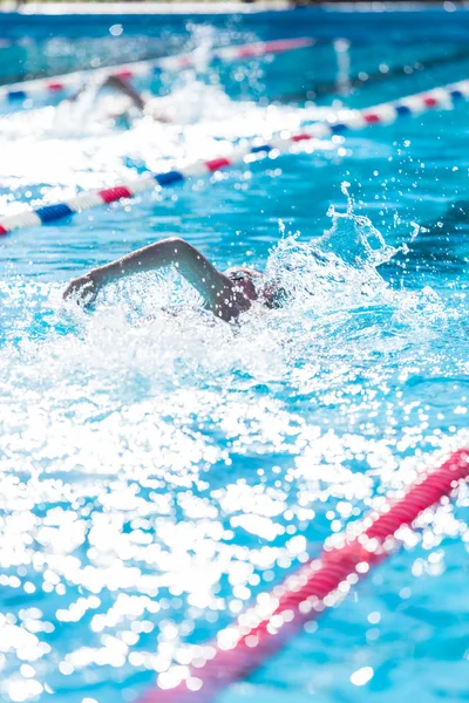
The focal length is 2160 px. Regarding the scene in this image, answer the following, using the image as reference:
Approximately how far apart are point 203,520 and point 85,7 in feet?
67.8

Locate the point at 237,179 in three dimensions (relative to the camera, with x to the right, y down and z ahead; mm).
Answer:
(16, -940, 11805)

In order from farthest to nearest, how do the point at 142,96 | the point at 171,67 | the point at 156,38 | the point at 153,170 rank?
the point at 156,38, the point at 171,67, the point at 142,96, the point at 153,170

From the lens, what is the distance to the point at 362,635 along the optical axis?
168 inches

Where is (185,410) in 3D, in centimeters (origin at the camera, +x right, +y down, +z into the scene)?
(-14, 17, 614)

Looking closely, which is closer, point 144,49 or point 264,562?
point 264,562

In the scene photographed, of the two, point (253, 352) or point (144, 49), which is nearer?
point (253, 352)

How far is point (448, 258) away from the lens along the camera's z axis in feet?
29.7

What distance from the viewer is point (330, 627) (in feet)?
14.1

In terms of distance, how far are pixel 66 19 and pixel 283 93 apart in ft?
24.3

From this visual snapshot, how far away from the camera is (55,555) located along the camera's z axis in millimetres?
4770

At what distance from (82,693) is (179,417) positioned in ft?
7.06

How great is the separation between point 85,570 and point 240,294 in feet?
8.12

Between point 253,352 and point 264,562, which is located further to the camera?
point 253,352

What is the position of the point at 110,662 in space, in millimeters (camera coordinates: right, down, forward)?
(-236, 593, 4109)

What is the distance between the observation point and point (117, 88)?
15.1 m

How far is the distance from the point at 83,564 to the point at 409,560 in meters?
0.71

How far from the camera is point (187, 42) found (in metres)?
23.0

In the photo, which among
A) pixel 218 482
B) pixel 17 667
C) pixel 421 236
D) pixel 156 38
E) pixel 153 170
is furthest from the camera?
pixel 156 38

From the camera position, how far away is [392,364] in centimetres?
673

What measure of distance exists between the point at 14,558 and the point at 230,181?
23.5ft

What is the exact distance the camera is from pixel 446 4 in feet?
80.7

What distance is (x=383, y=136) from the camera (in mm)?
13969
